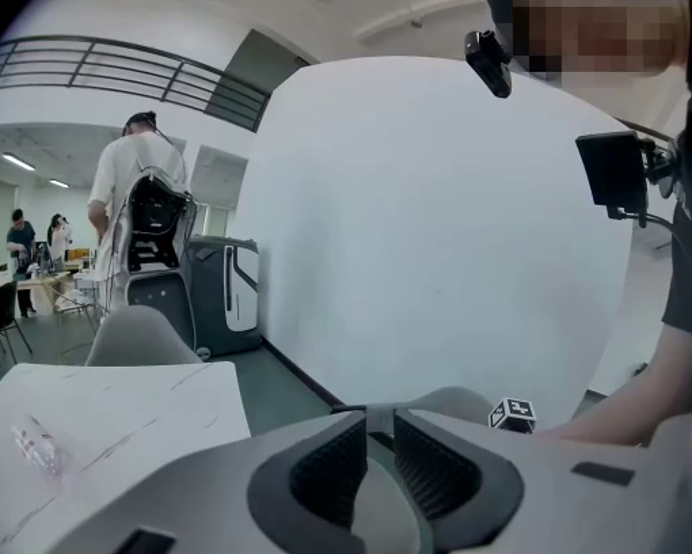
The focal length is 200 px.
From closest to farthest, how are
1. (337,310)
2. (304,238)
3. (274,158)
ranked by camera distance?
(337,310)
(304,238)
(274,158)

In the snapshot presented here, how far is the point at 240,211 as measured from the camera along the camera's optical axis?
2.73m

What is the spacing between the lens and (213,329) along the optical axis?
160.1 centimetres

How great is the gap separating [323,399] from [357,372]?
0.43 m

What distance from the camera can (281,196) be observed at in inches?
76.73

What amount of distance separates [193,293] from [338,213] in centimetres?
131.7

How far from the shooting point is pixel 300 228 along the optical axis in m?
1.67

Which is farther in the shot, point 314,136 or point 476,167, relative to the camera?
point 314,136

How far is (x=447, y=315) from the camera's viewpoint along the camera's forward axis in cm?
84.8

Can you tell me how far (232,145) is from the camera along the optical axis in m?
2.65

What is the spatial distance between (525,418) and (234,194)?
6612mm

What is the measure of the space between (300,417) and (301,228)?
139.5cm

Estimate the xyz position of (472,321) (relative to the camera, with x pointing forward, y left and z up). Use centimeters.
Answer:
(76.4, -54.9, -18.2)

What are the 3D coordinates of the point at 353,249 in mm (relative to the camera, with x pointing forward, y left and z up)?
(1267, -44, 173)

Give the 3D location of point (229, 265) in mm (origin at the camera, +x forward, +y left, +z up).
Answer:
(1655, 975, 115)

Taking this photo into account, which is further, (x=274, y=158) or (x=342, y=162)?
(x=274, y=158)

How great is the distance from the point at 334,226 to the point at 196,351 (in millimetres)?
1517

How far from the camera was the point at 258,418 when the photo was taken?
42.43 inches

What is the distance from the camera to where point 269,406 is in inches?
47.49

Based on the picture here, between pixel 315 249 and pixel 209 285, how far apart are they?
93.7cm

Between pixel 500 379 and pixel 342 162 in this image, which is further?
pixel 342 162

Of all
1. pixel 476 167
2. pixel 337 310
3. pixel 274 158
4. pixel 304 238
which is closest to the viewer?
pixel 476 167

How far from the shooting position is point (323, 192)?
1511 millimetres
